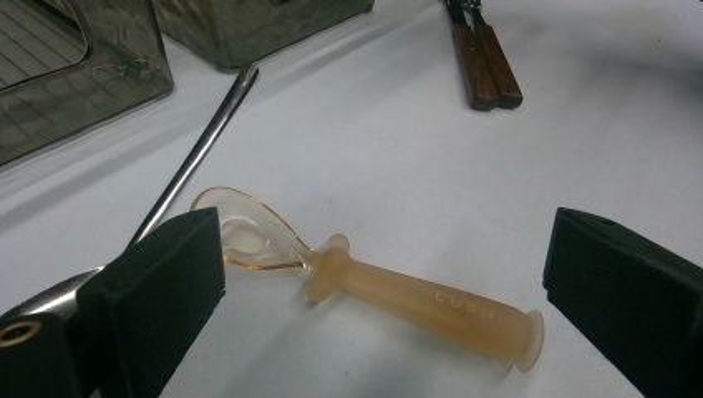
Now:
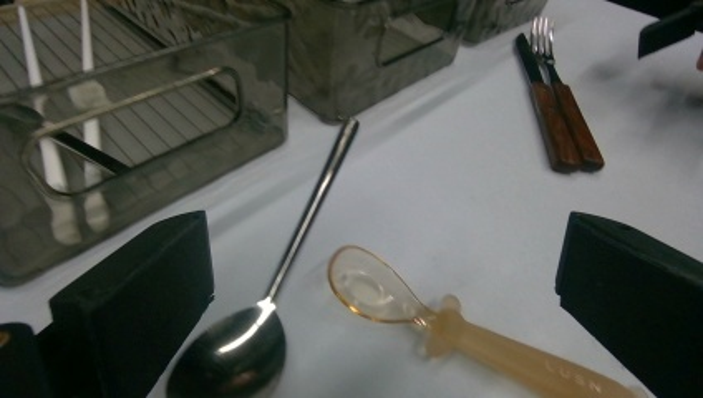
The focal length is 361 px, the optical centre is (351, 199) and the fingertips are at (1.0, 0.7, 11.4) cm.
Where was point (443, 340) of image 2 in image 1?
[326, 282]
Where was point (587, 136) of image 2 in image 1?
[507, 73]
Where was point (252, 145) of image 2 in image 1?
[129, 94]
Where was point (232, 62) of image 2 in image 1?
out of view
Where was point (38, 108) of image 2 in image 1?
out of view
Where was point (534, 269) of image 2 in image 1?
[443, 206]
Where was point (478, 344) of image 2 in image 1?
[366, 283]
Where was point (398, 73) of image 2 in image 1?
[308, 18]
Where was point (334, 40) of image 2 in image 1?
out of view
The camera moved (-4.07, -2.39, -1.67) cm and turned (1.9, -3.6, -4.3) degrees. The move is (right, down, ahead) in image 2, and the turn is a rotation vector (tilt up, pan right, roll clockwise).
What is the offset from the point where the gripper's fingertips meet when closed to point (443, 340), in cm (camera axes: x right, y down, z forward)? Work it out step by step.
Match in image 1: (326, 282)
Lens distortion: small
Corrected for the turn = (326, 282) rotated by (-1.9, 3.6, 4.3) degrees = (342, 293)
Disparity in x = 342 − 443 = -101 px
Pixels from centre = 342 − 351 = -9 px
Depth = (focal length × move right − pixels from centre × move ahead) / disparity = (361 × (-4.07) − (-9) × (-1.67)) / (-101) = (-1469.27 − 15.03) / (-101) = -1484.3 / (-101) = 14.7 cm
Right of the camera = (x − centre x) × depth / focal length = (443 − 351) × 14.7 / 361 = 3.7 cm
Down from the camera = (y − centre y) × depth / focal length = (340 − 199) × 14.7 / 361 = 5.7 cm
From the fingertips = (right, down, depth) − fingertips = (3.7, 5.7, 14.7) − (1.0, 0.7, 11.4) = (2.7, 5.0, 3.3) cm
Would the fingertips close on that exact spot? no
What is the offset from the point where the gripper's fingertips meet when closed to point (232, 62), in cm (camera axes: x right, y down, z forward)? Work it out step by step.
Match in image 1: out of view, so can't triangulate
Depth ≈ 15.6 cm
Right of the camera = (x − centre x) × depth / focal length = (232 − 351) × 15.6 / 361 = -5.1 cm
Down from the camera = (y − centre y) × depth / focal length = (62 − 199) × 15.6 / 361 = -5.9 cm
From the fingertips = (right, down, depth) − fingertips = (-5.1, -5.9, 15.6) − (1.0, 0.7, 11.4) = (-6.1, -6.6, 4.2) cm
Would the fingertips close on that exact spot? no
